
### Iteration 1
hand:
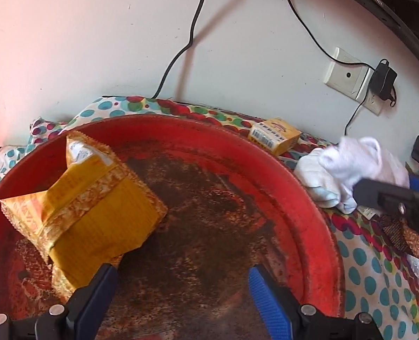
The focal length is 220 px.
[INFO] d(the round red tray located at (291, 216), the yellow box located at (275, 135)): 0.130 m
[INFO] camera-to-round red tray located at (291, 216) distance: 0.226 m
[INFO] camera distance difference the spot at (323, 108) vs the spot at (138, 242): 0.253 m
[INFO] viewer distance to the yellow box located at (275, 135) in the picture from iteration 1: 0.307 m

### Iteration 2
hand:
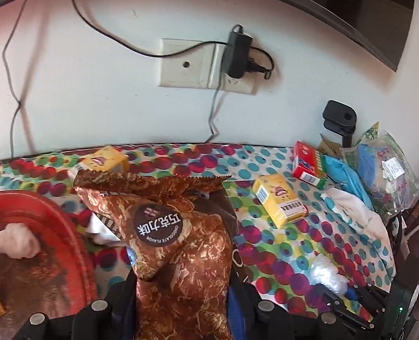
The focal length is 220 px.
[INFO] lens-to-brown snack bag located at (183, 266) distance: 0.087 m
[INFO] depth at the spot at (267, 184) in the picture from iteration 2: 0.340 m
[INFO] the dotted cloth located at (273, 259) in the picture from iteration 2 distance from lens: 0.274 m

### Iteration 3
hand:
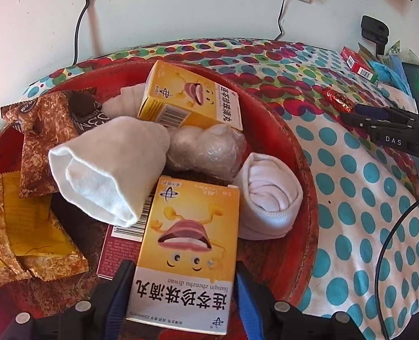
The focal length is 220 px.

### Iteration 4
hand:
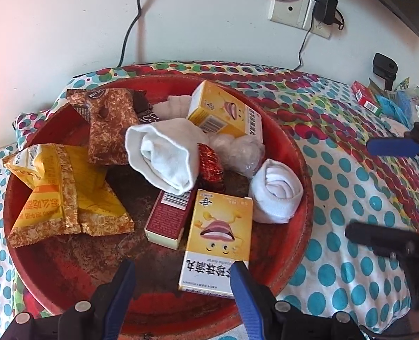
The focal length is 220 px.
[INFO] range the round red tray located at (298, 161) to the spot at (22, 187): 0.302 m
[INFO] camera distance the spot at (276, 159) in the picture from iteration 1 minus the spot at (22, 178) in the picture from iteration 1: 0.088 m
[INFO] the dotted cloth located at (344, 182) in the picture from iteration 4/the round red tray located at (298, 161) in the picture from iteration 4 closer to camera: the round red tray
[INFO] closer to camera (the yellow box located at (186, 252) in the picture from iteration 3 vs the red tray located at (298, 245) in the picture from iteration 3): the yellow box
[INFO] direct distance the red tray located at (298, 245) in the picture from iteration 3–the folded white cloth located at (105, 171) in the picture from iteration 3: 0.127 m
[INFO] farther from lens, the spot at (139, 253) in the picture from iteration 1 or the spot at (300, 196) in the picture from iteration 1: the spot at (300, 196) in the picture from iteration 1
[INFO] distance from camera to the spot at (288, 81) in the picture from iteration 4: 0.419 m
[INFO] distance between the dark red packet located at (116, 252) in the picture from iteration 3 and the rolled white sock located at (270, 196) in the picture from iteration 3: 0.102 m
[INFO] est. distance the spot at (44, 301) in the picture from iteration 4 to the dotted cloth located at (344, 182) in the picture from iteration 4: 0.367 m
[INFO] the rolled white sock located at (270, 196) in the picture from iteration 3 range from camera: 0.127 m
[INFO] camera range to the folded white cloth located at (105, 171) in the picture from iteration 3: 0.098 m
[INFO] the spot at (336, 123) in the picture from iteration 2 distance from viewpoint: 0.407 m
